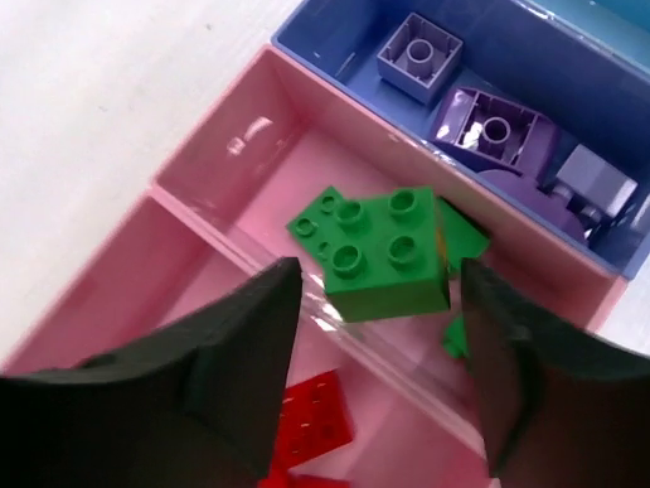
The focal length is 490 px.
If this image were projected onto a see-through screen, is the purple brick at (486, 131) on the left or right for viewers behind the screen?

left

Turn the image upside down: which of the purple brick at (486, 131) or the green lego at (464, 237) would now appear lower?

the purple brick

The green lego at (464, 237) would vanish from the frame earliest under a pan in which direction, right or left?

left

